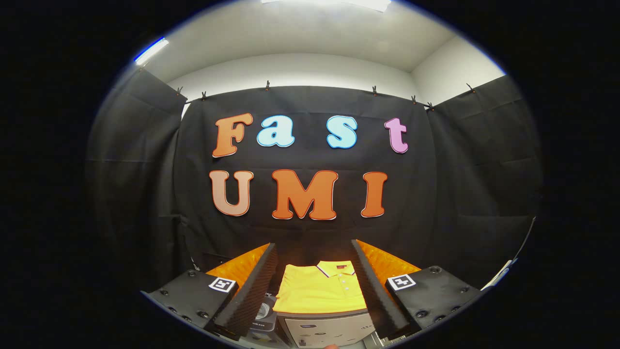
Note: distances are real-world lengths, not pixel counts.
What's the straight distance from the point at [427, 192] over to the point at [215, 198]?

~151.4 cm

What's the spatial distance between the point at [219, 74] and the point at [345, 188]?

Around 179.0 cm, point to point.

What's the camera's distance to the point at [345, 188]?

Depth: 91.7 cm.

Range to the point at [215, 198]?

Close to 85.6 cm.

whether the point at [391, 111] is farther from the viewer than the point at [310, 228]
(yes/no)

yes

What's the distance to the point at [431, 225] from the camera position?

Depth: 93.8 cm.

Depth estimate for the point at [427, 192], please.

Its depth is about 95.7 cm.

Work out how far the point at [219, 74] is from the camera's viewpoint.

I'd say 104.8 cm.

